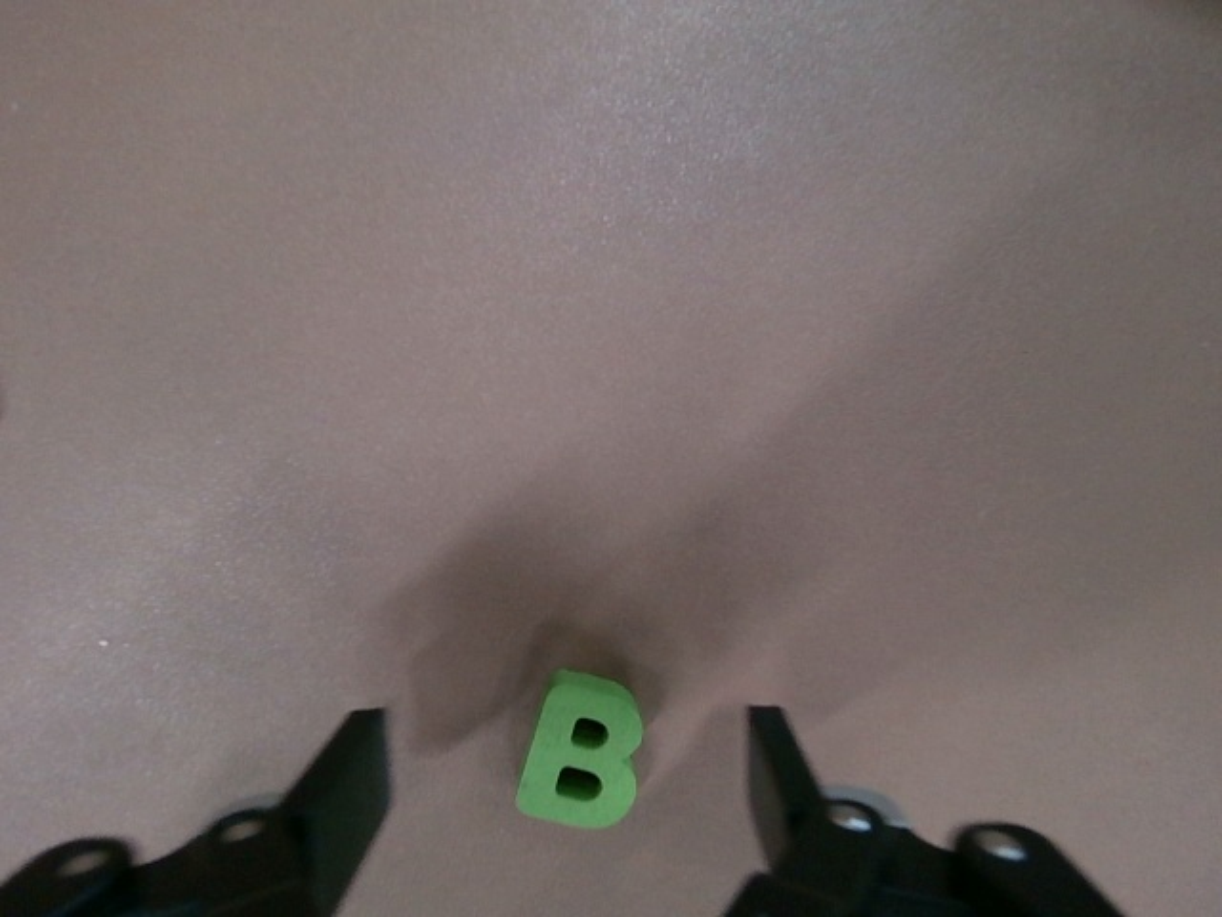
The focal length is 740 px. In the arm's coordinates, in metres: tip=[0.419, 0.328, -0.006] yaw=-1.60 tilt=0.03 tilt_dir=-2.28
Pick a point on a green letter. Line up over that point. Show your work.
Green letter: pixel (579, 782)
Going straight down, the gripper lands at: (566, 730)
Error right in the picture ≈ 0.002 m
Error up in the picture ≈ -0.012 m
Picture right, in the arm's axes = (cos(yaw), sin(yaw)) = (cos(-1.60), sin(-1.60)) = (-0.029, -1.000)
Picture up, in the arm's axes = (-sin(yaw), cos(yaw)) = (1.000, -0.029)
Move = error right · picture right + error up · picture up = 0.002 · (-0.029, -1.000) + (-0.012) · (1.000, -0.029) = (-0.012, -0.002) m
New position = tip + move = (0.419, 0.328) + (-0.012, -0.002) = (0.407, 0.326) m
Length of the move = √((-0.012)² + (-0.002)²) = 0.012 m
Lined up already (within 0.02 m)? 0.012 < 0.02, so yes
